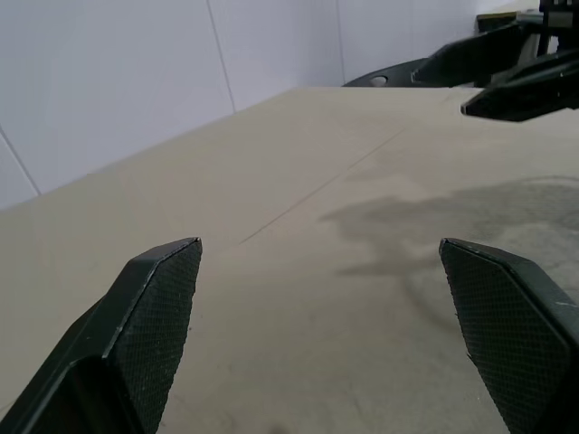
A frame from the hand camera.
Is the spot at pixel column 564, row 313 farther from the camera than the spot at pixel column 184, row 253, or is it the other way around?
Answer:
spot at pixel column 184, row 253
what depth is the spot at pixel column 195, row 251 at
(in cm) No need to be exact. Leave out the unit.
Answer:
10
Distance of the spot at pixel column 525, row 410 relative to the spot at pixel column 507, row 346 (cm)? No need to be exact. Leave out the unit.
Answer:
1
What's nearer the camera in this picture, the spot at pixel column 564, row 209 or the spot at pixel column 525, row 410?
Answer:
spot at pixel column 525, row 410
